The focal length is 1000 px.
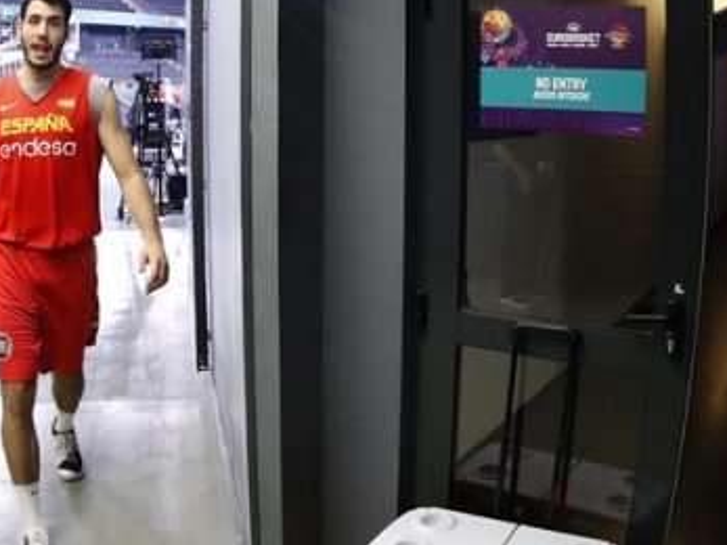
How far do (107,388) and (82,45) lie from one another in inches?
1195

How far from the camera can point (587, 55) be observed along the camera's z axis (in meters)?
2.12

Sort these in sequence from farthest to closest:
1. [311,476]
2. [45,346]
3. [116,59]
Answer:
[116,59]
[45,346]
[311,476]

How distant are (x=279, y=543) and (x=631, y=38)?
58.2 inches

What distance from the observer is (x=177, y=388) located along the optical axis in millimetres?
4654

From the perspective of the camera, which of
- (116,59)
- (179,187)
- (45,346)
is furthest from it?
(116,59)

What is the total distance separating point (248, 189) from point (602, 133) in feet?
2.77

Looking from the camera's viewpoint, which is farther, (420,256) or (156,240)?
(156,240)

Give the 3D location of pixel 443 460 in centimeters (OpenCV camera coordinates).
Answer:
(19, 46, 246)

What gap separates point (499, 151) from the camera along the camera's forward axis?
2316 millimetres

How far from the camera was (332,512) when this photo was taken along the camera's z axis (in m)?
2.66

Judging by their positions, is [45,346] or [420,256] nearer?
[420,256]

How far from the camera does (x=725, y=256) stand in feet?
29.8

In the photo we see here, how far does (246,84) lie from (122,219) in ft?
26.2

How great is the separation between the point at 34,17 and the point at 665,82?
181 cm

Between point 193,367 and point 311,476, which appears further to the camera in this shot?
point 193,367

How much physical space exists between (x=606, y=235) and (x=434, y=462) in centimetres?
71

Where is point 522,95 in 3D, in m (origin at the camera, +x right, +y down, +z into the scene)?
(0.35, -0.39, 2.22)

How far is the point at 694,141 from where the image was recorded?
2001 mm

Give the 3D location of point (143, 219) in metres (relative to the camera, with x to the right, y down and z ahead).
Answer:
(-0.65, -0.16, 2.93)

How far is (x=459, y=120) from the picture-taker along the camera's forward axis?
7.51 feet

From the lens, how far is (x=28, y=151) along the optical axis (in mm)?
2891

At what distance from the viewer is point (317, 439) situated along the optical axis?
2.60 metres
